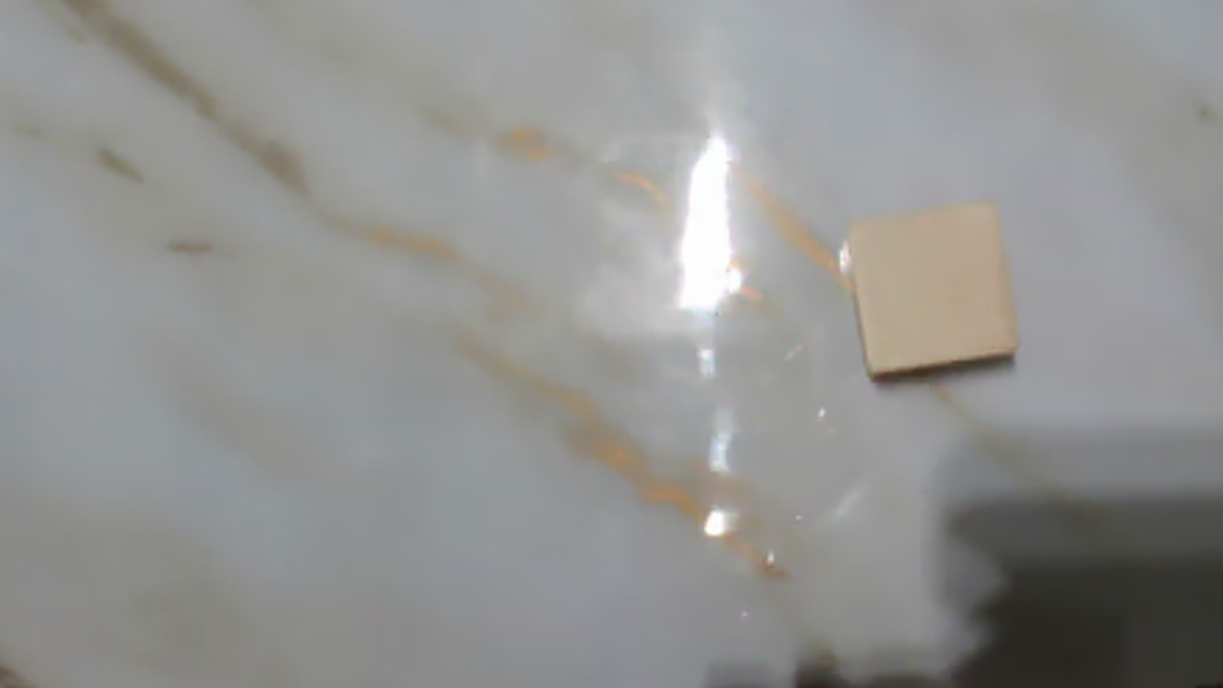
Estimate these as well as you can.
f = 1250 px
Question: will need to grip the tiny tan block @ (927, 259), how wide is it
[metres] A rough figure will do. Digits only.
Answer: 0.03

